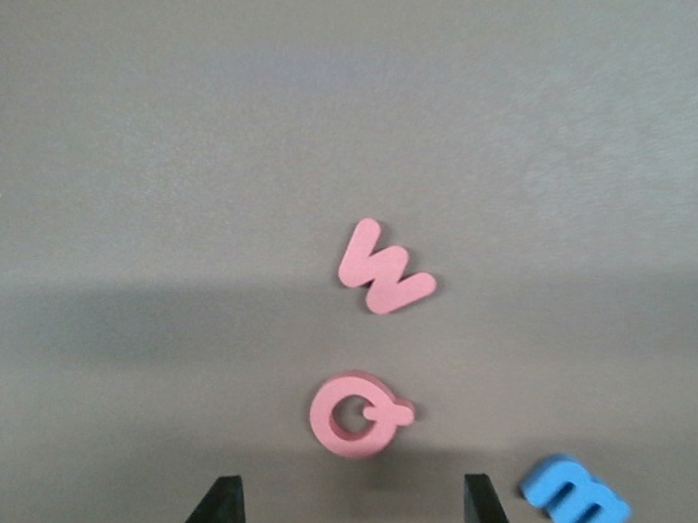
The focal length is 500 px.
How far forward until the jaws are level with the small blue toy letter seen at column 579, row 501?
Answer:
It's 0.03 meters.
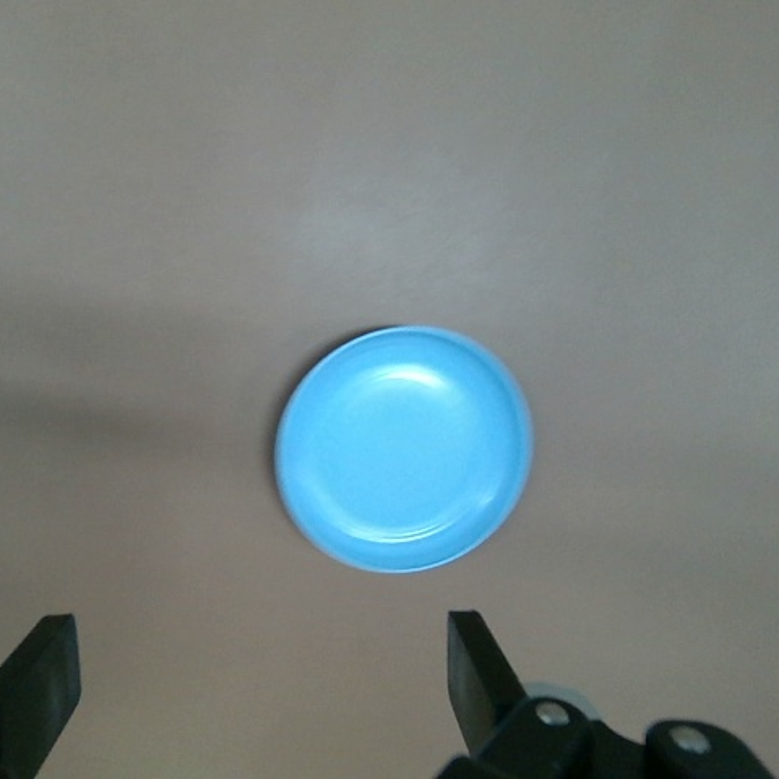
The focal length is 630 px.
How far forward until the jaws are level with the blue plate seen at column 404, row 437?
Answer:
It's 0.34 meters.
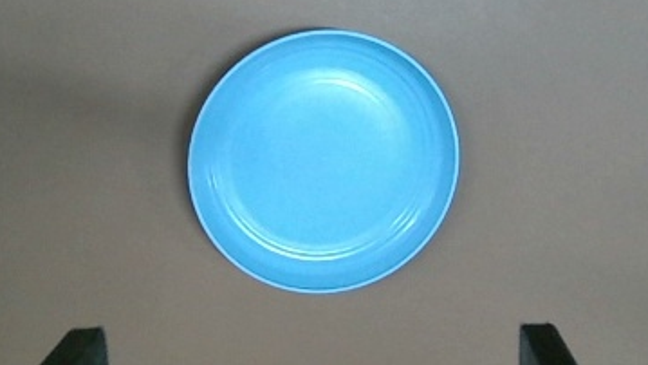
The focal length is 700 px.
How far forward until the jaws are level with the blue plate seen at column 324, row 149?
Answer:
It's 0.36 meters.
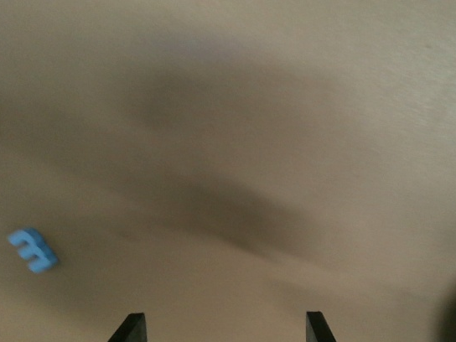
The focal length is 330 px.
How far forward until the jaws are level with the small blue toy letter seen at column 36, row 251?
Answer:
It's 0.11 meters.
